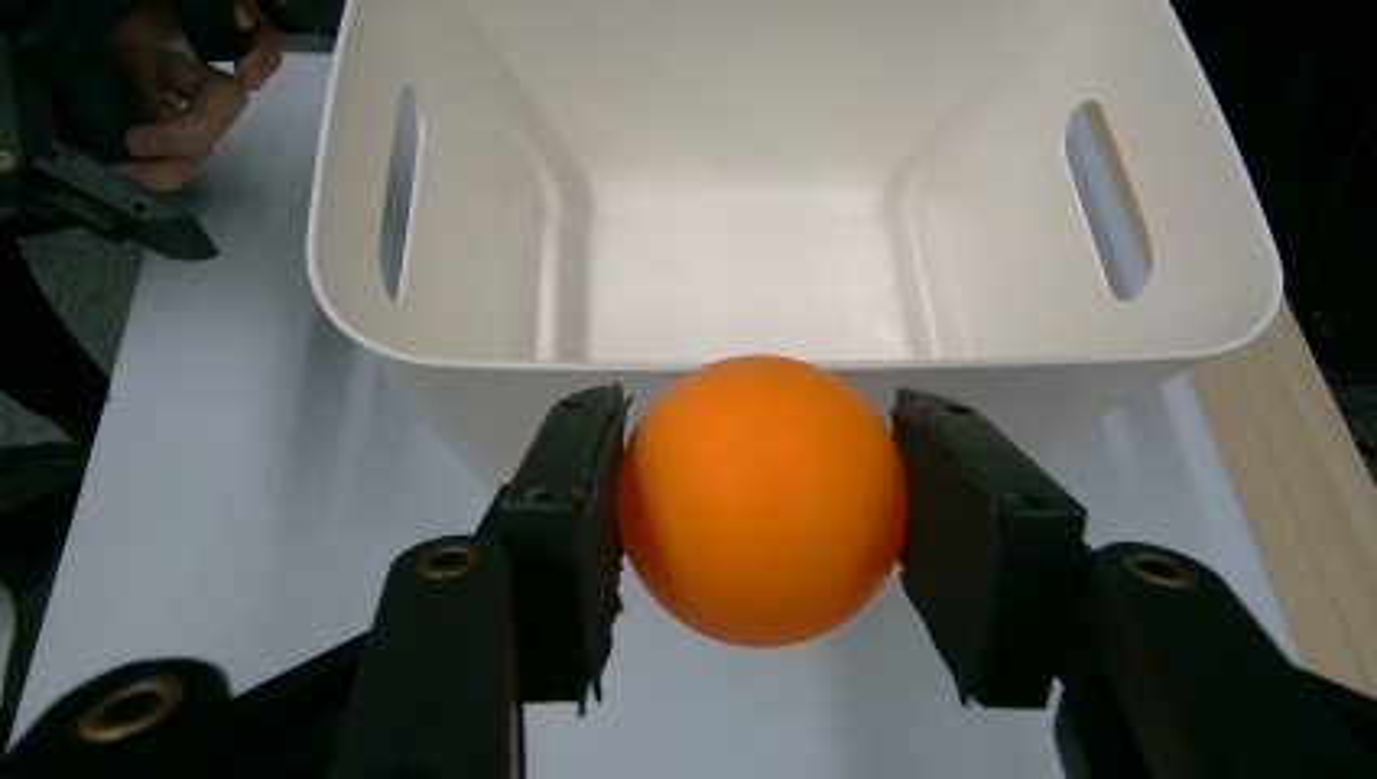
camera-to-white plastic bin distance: 296 mm.
